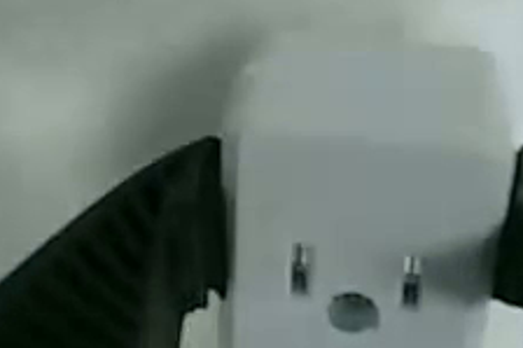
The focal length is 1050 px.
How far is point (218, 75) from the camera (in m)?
0.152
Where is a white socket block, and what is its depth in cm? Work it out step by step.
Location: (358, 286)
Edge pixels: (231, 255), (490, 271)
Size in the image = √((490 - 231)² + (271 - 255)²) = 259 px
Actual size ≈ 3.1 cm
Depth = focal length · actual size / size in the image = 1050 · 3.1 / 259 = 12.6 cm
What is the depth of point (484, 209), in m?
0.122
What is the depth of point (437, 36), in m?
0.149
